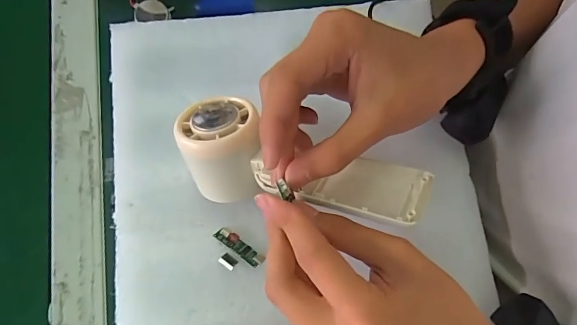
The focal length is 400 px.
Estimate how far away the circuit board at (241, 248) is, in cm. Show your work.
Edges: (216, 231), (257, 267)
True size ≈ 3.9 cm
Size in the image = √((257 - 216)² + (267 - 231)²) = 55 px
Depth = focal length × true size / size in the image = 400 × 3.9 / 55 = 28.4 cm
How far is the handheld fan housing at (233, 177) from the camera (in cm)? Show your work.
Edges: (177, 144), (433, 175)
True size ≈ 16.3 cm
Size in the image = √((433 - 177)² + (175 - 144)²) = 258 px
Depth = focal length × true size / size in the image = 400 × 16.3 / 258 = 25.3 cm
